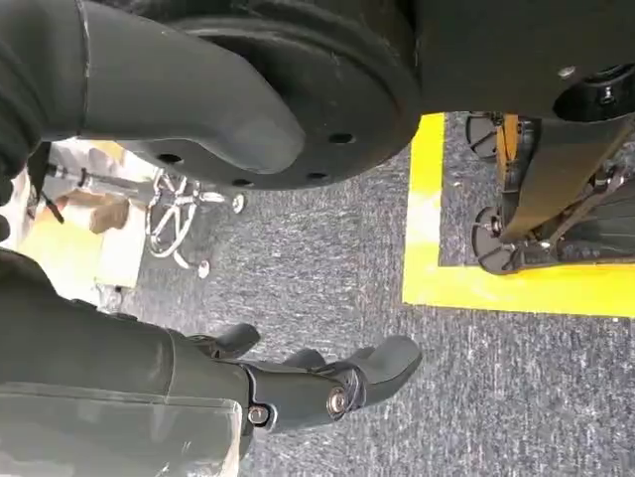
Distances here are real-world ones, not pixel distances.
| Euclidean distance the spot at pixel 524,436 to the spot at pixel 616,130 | 485 millimetres |
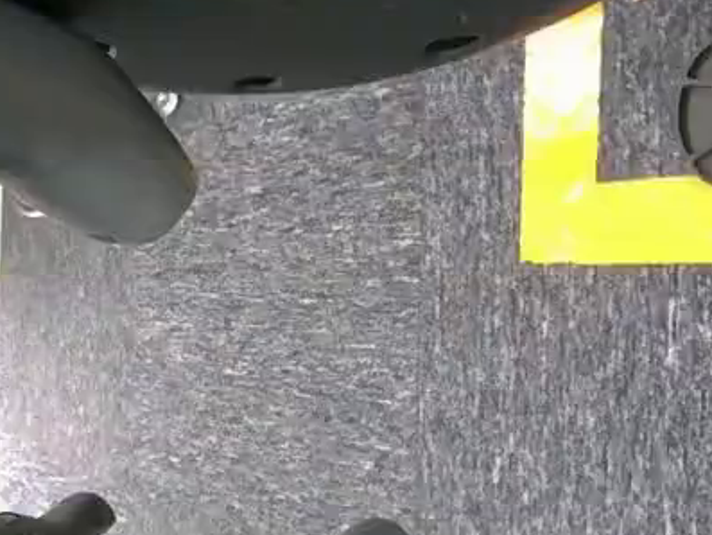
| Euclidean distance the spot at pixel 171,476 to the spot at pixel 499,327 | 604 millimetres |
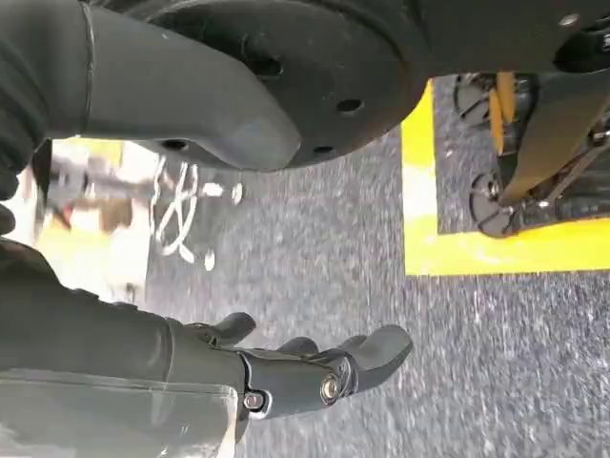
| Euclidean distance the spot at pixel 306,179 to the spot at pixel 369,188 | 213 millimetres |
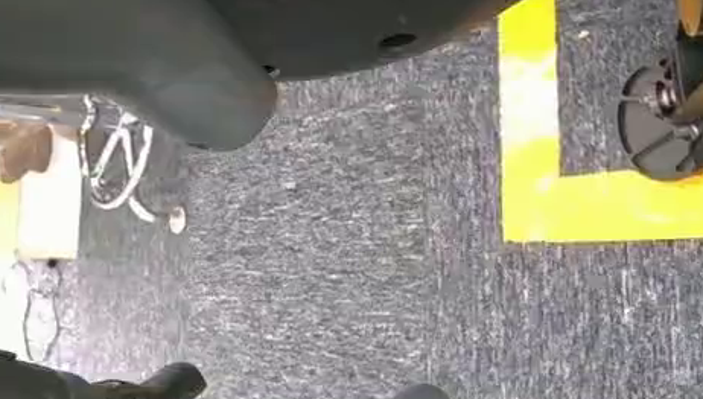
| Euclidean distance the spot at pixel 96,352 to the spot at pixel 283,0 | 1607 millimetres |
